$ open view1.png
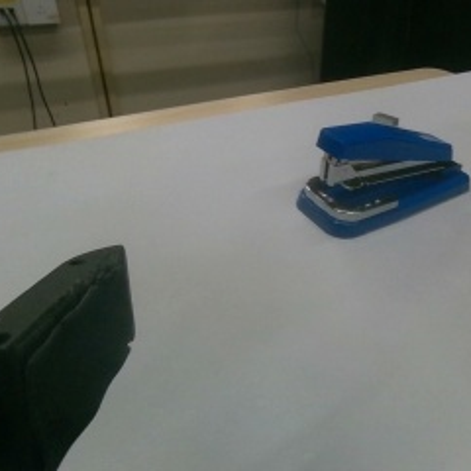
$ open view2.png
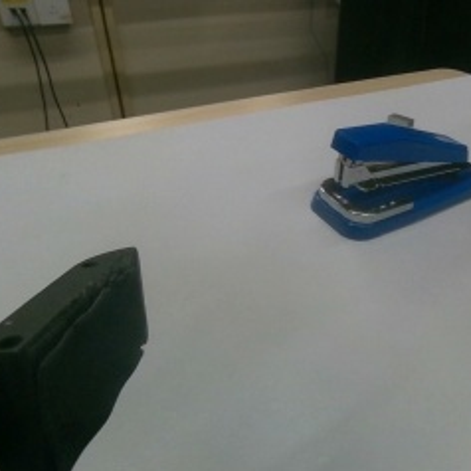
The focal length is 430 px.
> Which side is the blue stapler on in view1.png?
right
